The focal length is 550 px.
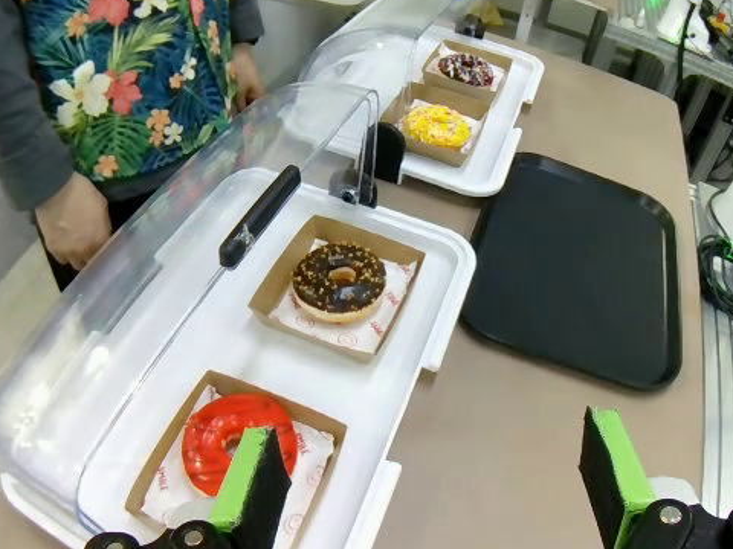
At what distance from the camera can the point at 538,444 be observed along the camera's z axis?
46.8cm

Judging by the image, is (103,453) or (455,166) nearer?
(103,453)

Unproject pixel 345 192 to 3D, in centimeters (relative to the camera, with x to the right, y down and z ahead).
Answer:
(-2.3, -8.9, 60.2)

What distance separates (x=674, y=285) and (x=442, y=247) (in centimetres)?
30.2

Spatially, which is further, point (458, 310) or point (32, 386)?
point (458, 310)

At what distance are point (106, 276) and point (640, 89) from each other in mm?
1031

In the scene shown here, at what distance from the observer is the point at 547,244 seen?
646 mm

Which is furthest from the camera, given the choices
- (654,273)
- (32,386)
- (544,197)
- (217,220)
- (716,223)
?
(716,223)

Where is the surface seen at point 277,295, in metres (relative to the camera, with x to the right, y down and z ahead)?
(-0.087, 0.020, 0.537)

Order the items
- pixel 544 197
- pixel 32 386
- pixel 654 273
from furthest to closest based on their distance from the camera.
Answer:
pixel 544 197 → pixel 654 273 → pixel 32 386

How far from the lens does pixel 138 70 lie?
0.565m

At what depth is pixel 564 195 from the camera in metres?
0.712

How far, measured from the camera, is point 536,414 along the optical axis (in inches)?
19.31

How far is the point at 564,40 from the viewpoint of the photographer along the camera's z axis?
2.445 metres

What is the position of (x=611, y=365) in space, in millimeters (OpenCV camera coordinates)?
(256, 96, 536)

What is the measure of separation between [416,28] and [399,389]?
413 millimetres

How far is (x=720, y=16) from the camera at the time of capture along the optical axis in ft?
4.962

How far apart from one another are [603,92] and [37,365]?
3.266 ft

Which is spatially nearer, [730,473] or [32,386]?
[32,386]

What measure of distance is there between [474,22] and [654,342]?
674mm

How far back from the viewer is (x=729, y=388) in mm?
675

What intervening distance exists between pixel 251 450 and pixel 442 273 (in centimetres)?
47.0

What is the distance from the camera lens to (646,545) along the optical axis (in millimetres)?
82
